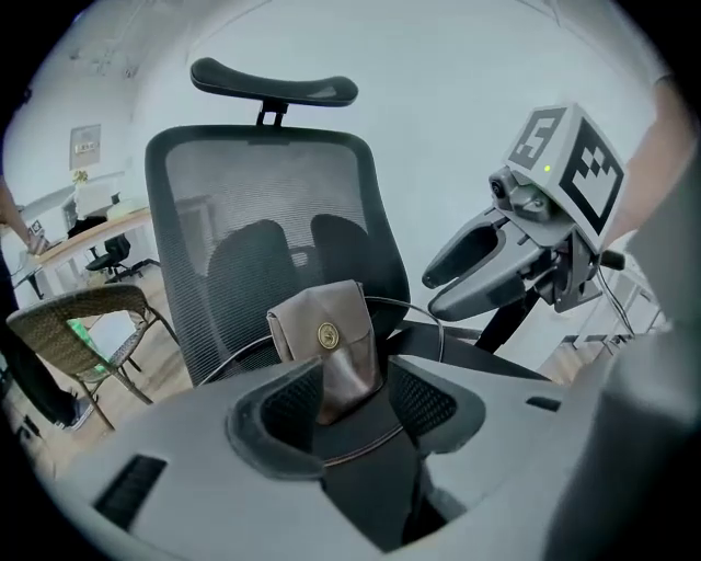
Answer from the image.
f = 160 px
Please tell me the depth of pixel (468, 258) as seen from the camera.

about 0.152 metres

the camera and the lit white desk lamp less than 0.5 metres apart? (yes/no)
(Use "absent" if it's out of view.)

absent

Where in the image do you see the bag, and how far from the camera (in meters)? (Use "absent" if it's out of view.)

(329, 340), 0.233 metres

